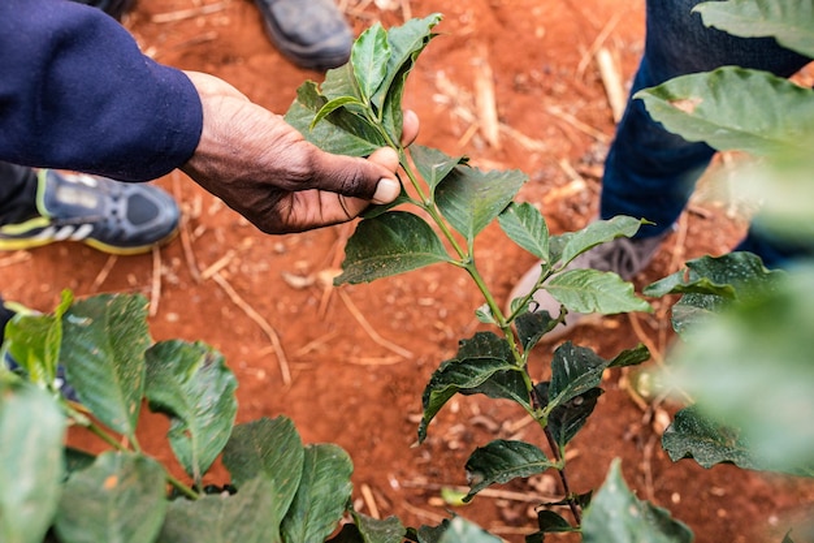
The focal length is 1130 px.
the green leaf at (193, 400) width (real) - 0.06 m.
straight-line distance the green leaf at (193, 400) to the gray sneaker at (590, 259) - 0.82 m.
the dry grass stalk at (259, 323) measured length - 0.18 m.
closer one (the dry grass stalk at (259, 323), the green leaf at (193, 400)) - The green leaf.
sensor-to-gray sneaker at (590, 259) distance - 1.53 m.
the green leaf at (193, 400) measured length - 0.11 m.
